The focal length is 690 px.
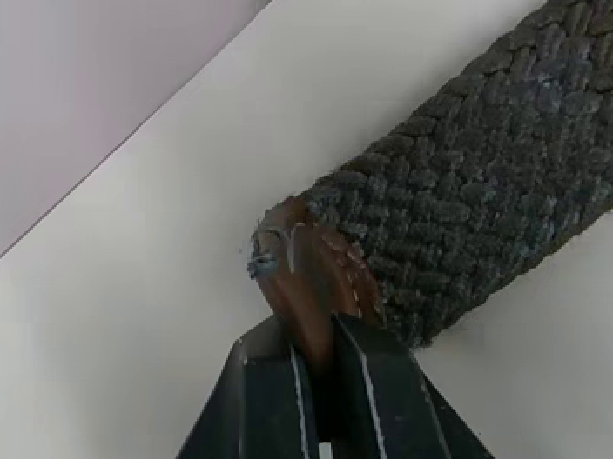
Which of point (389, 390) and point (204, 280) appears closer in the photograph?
point (389, 390)

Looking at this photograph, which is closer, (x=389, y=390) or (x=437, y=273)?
(x=389, y=390)

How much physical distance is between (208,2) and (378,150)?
2.15 inches

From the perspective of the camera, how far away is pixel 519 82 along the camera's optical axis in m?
0.104

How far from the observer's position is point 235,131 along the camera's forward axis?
0.130 metres

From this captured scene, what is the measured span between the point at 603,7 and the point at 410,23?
3.1 cm

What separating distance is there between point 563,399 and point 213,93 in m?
0.082

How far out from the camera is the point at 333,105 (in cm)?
12.3

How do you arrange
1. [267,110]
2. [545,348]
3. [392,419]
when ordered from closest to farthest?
[392,419] → [545,348] → [267,110]

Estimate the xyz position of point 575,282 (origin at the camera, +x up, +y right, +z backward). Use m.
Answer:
(-0.008, 0.038, -0.101)

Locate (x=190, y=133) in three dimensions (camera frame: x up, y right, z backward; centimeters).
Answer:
(1.9, -2.3, -13.4)

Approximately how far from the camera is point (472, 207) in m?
0.104

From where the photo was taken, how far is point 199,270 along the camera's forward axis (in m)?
0.124

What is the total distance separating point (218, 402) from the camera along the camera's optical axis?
0.248 ft

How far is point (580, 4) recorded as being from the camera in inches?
4.09

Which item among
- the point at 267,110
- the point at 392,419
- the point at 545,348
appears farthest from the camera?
the point at 267,110

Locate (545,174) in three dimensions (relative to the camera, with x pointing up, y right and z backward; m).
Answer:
(0.008, 0.034, -0.102)

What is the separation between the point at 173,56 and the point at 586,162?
0.266 ft

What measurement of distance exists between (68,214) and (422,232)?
7.5 cm

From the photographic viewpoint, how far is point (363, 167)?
0.356 feet

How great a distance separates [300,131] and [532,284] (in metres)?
0.048

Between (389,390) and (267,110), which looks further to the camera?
(267,110)

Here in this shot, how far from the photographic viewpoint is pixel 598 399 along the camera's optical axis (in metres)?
0.096
